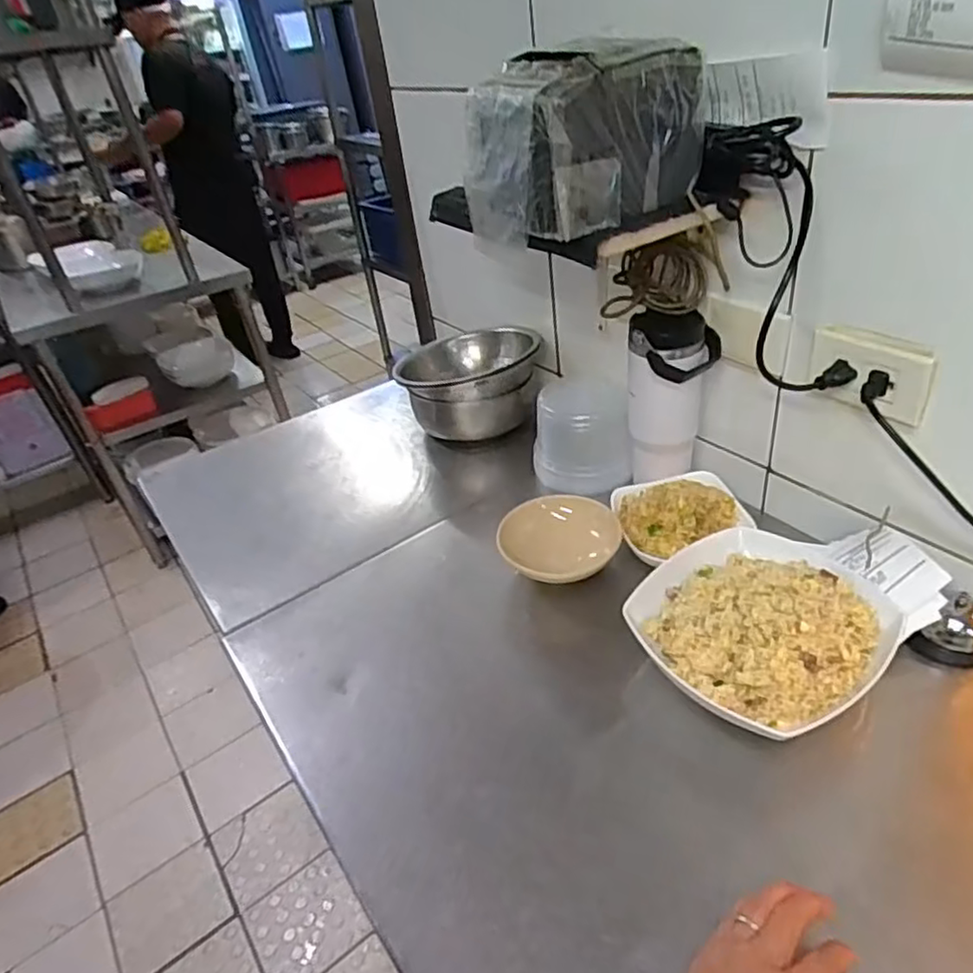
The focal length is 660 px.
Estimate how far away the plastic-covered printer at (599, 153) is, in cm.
62.0
